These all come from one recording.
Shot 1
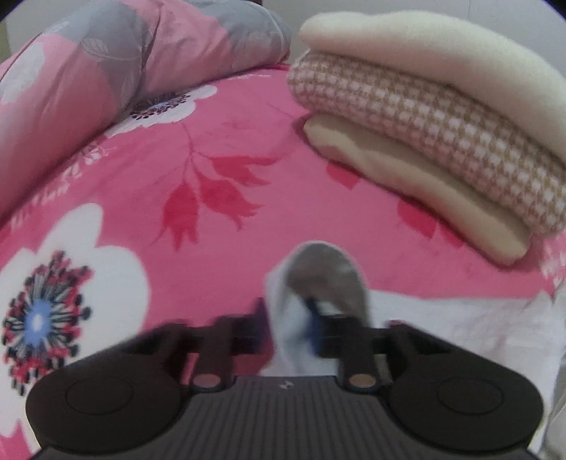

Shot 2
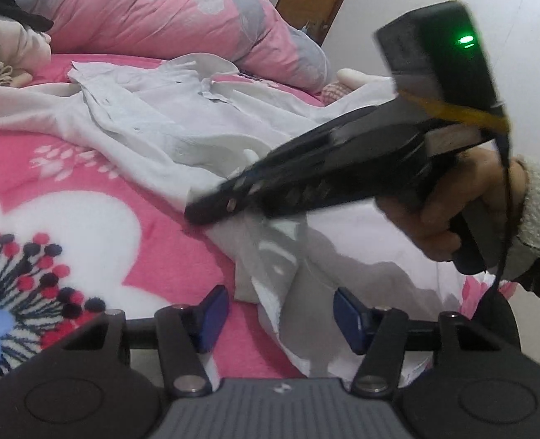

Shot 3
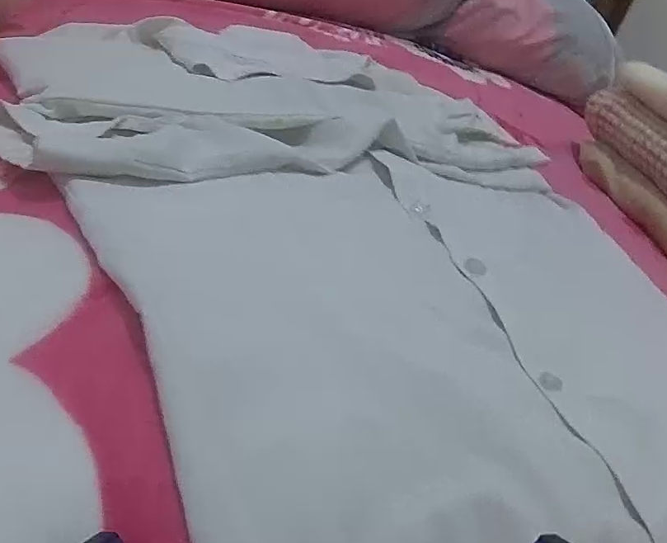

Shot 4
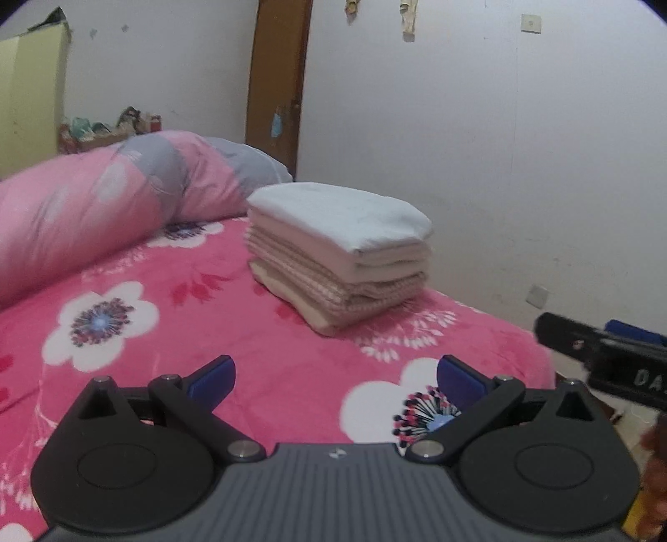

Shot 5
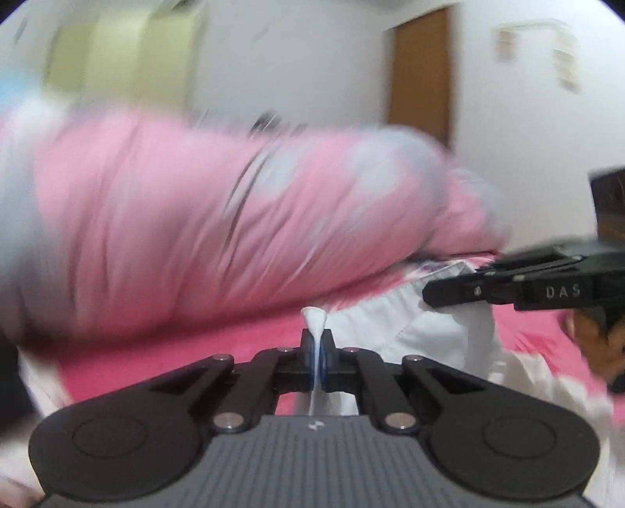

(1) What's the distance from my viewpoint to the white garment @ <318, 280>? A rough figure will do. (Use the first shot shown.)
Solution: 14 cm
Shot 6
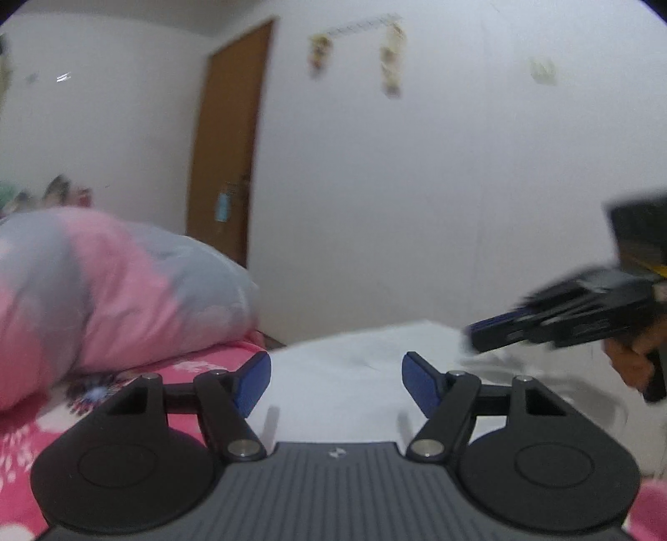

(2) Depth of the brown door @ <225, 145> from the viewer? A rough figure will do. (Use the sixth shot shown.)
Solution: 182 cm
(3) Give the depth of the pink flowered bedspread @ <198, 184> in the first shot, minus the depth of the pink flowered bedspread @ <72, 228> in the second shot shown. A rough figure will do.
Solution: 8 cm
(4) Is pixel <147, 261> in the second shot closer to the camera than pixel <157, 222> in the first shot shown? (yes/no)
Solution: Yes
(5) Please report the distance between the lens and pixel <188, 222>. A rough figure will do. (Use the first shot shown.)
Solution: 21 cm
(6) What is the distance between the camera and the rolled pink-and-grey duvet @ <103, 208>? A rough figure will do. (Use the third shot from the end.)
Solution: 56 cm
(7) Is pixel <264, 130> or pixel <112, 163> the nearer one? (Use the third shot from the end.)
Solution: Pixel <112, 163>
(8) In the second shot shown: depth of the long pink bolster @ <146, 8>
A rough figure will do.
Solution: 52 cm
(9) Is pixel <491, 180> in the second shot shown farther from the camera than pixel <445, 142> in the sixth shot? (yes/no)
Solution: No
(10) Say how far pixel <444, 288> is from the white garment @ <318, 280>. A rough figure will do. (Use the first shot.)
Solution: 10 cm
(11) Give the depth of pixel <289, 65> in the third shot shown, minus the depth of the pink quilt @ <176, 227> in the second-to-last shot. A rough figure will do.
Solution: 28 cm
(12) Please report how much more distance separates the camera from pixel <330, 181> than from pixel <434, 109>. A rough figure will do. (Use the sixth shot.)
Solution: 48 cm
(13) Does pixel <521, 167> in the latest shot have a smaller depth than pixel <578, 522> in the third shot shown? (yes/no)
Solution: No
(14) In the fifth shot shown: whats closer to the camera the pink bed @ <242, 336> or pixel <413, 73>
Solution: The pink bed @ <242, 336>
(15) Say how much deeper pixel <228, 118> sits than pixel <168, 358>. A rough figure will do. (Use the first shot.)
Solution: 27 cm
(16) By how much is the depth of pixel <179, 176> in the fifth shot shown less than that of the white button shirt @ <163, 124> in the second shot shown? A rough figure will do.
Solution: 4 cm
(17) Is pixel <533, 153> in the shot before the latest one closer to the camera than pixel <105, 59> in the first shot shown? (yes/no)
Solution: No
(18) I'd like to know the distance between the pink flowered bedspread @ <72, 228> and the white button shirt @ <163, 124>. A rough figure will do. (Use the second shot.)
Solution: 16 cm
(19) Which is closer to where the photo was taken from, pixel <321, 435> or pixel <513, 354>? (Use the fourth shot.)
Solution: Pixel <321, 435>
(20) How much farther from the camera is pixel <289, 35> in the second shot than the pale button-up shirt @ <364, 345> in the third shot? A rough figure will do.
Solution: 71 cm
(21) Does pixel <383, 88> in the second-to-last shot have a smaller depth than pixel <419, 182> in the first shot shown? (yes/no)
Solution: No
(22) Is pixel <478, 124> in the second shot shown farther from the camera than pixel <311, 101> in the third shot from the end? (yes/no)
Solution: No
